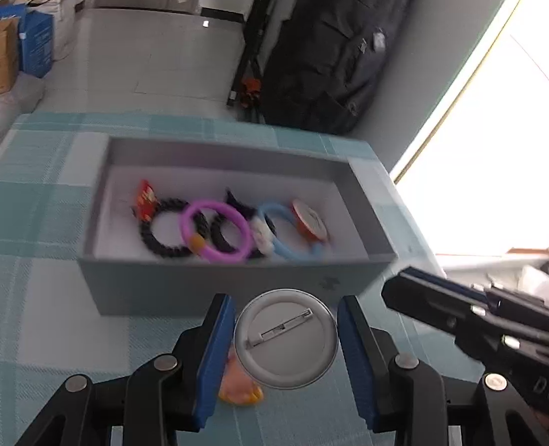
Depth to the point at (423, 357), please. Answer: 21.2 cm
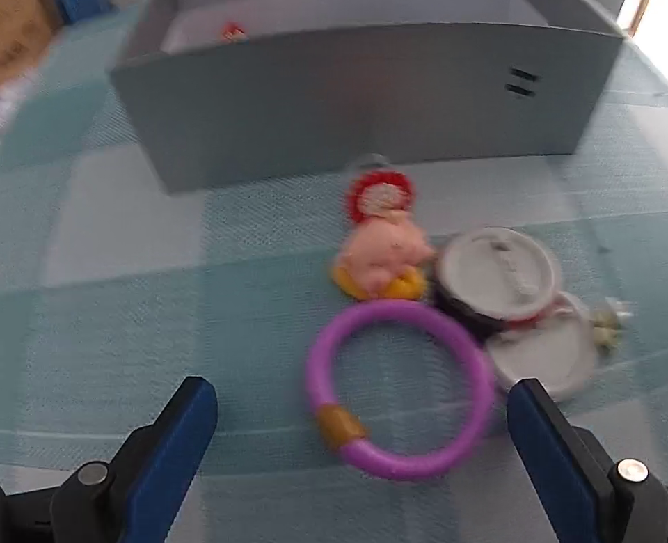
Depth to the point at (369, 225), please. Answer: 12.8 cm
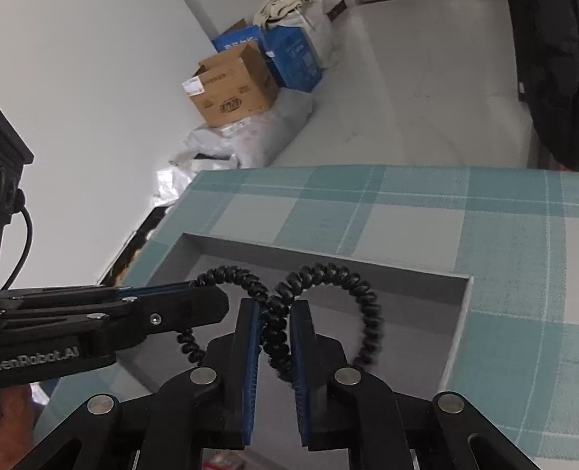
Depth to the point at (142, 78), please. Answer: 100.1 cm
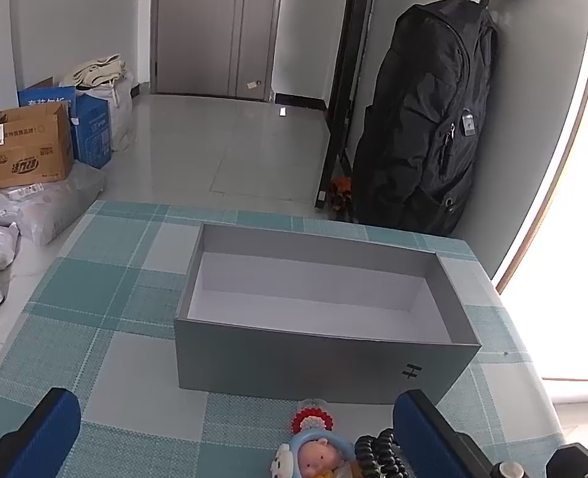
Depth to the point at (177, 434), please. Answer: 18.1 cm
